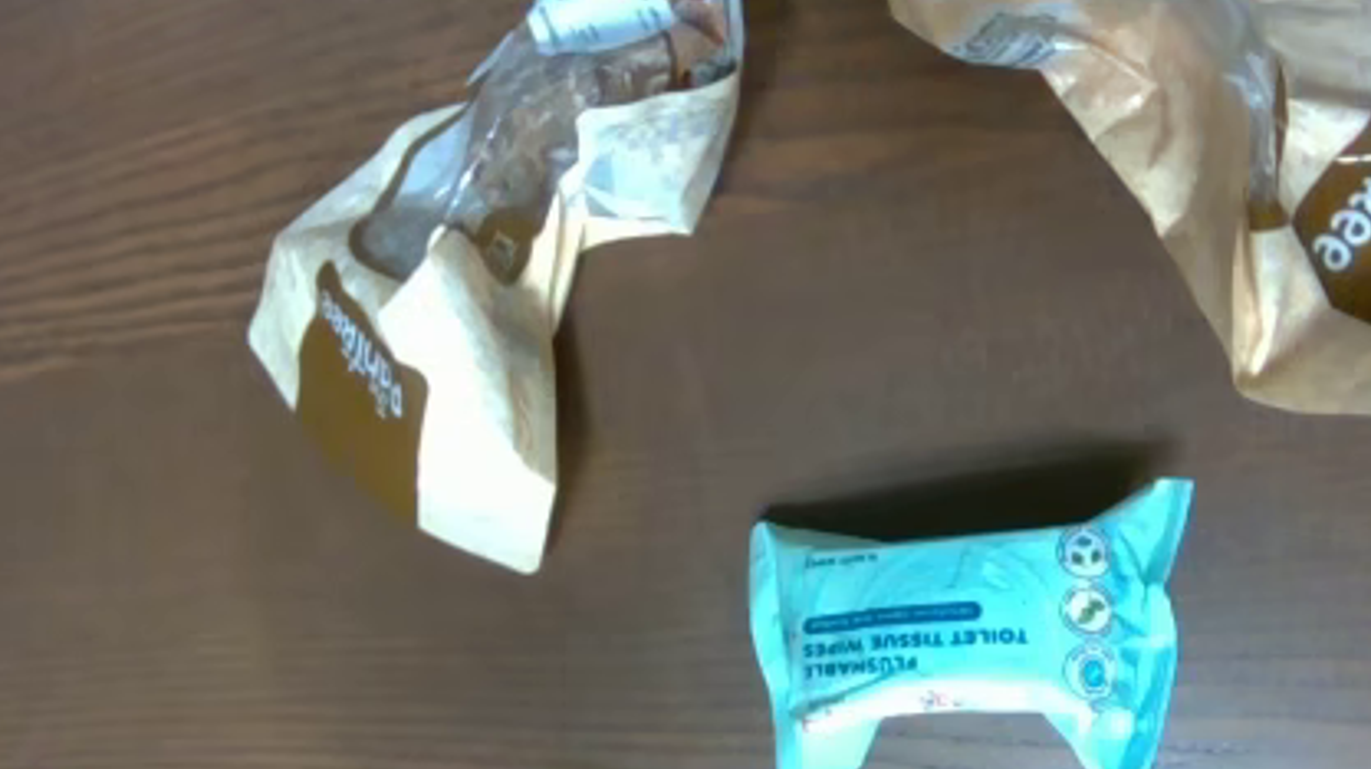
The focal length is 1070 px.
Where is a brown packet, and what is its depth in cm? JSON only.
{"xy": [1356, 100], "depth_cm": 25.5}
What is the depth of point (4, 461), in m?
0.436
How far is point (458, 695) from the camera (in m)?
0.376
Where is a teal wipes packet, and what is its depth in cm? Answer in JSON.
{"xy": [991, 622], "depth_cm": 27.5}
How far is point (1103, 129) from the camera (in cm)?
30.4
